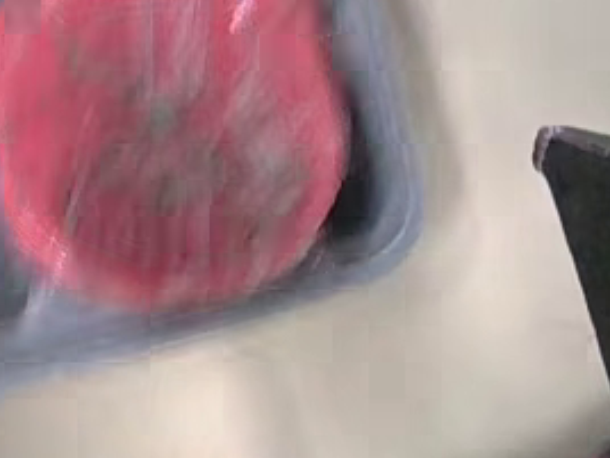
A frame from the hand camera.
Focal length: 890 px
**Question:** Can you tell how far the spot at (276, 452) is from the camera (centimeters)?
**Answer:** 17.1 cm

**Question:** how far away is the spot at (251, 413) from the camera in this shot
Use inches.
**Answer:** 6.7 in

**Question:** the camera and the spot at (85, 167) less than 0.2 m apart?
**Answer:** Yep

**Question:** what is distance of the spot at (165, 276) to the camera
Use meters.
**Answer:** 0.141 m

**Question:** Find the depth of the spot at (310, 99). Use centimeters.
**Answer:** 15.4 cm

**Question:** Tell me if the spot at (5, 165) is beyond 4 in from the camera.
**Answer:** Yep

